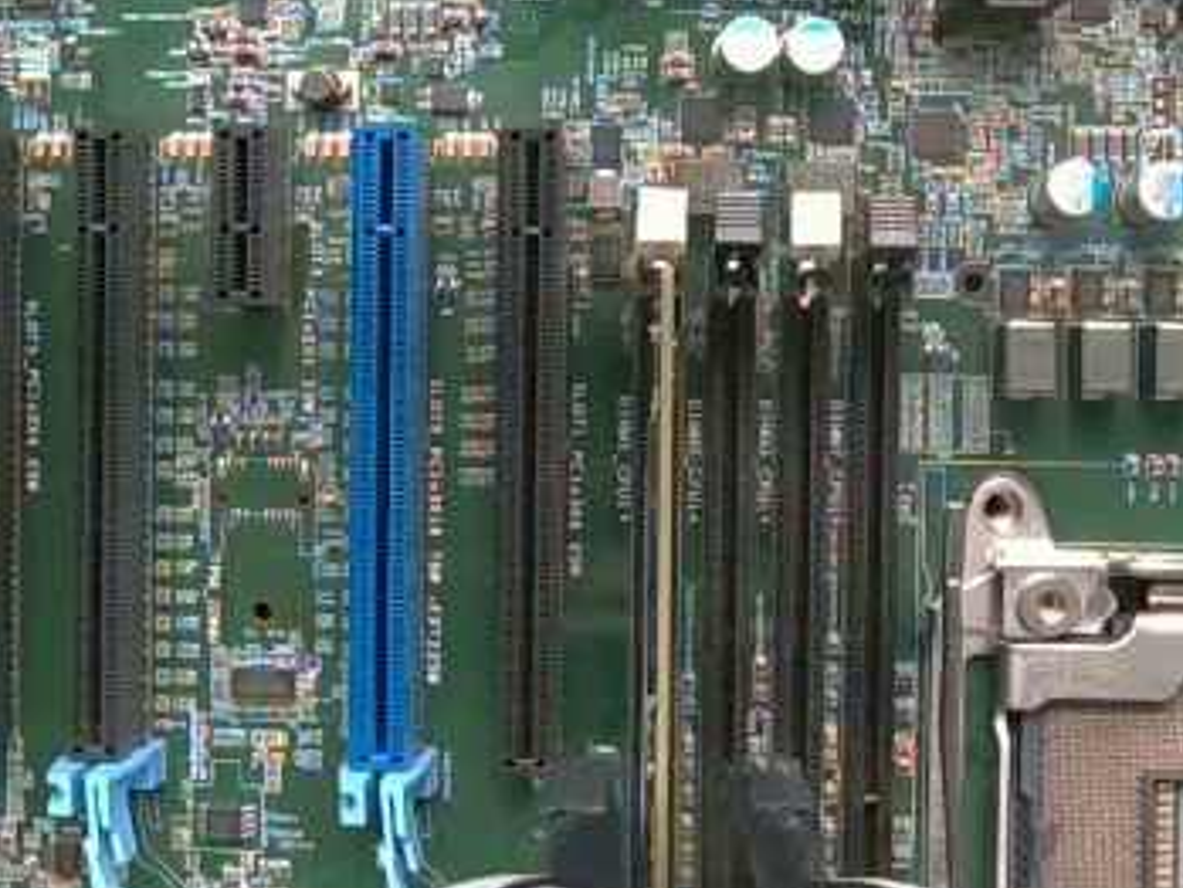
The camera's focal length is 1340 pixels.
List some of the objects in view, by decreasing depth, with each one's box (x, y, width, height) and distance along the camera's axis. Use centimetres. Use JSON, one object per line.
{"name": "black PCIe slot", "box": [495, 129, 74, 640], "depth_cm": 19.0}
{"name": "black PCIe slot", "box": [68, 132, 85, 624], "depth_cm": 18.8}
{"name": "silver cylindrical capacitor", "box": [712, 14, 71, 67], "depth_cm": 18.6}
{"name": "silver cylindrical capacitor", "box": [1027, 159, 78, 68], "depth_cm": 18.4}

